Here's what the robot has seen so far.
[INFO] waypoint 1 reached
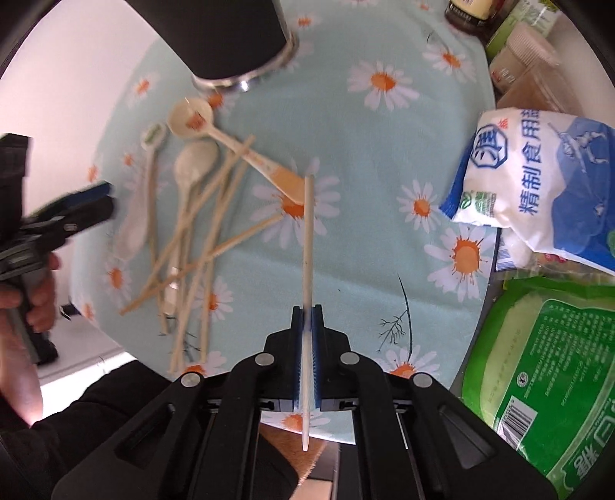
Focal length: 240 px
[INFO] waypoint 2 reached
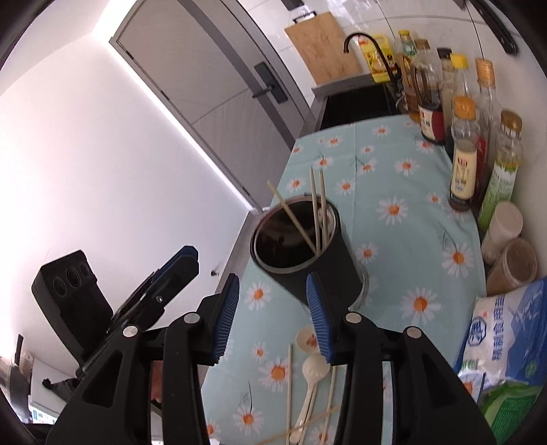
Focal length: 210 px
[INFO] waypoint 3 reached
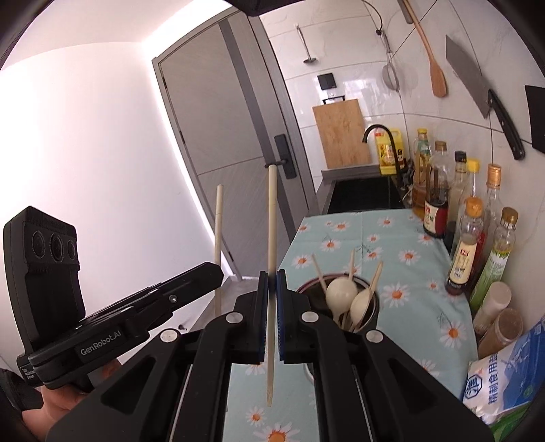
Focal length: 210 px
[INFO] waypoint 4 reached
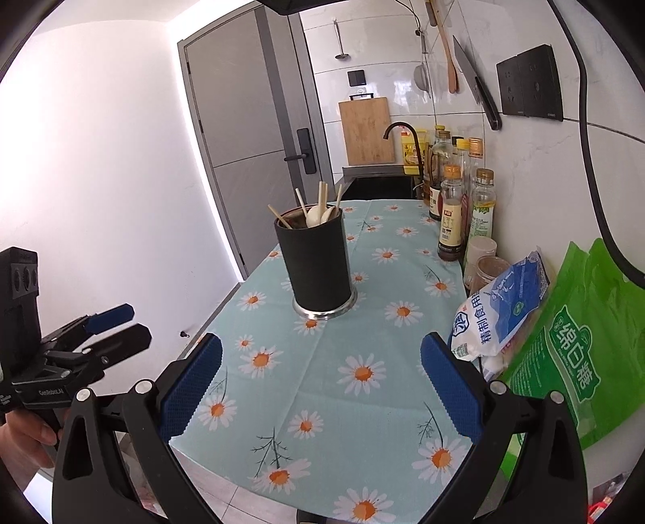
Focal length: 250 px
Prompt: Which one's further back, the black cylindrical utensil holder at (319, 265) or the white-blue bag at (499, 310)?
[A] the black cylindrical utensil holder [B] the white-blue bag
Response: [A] the black cylindrical utensil holder

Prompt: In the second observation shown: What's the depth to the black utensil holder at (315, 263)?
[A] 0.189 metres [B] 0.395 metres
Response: [A] 0.189 metres

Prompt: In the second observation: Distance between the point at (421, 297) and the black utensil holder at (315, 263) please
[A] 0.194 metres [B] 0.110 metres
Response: [A] 0.194 metres

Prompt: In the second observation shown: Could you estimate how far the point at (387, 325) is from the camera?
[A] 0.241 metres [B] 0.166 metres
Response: [A] 0.241 metres

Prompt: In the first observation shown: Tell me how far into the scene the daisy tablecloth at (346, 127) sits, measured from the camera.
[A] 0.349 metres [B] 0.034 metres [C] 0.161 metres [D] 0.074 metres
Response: [C] 0.161 metres

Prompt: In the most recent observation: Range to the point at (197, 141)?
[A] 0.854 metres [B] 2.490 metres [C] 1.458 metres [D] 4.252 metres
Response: [C] 1.458 metres

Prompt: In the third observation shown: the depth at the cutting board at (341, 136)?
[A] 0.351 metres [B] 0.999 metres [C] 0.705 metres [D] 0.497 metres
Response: [B] 0.999 metres

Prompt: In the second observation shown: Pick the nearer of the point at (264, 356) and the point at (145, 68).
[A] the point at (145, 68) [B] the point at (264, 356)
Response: [B] the point at (264, 356)

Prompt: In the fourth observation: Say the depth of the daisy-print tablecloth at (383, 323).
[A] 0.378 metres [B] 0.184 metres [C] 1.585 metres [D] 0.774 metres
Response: [A] 0.378 metres

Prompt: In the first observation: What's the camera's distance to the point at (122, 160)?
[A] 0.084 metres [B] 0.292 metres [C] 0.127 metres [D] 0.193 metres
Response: [D] 0.193 metres

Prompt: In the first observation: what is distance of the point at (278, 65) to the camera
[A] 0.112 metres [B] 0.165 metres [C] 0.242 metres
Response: [B] 0.165 metres

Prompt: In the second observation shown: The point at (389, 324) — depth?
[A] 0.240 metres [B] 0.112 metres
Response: [A] 0.240 metres

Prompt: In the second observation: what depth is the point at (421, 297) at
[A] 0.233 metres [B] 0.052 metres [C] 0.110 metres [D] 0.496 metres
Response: [A] 0.233 metres

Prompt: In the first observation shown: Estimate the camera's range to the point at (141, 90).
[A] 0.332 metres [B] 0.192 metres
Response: [B] 0.192 metres

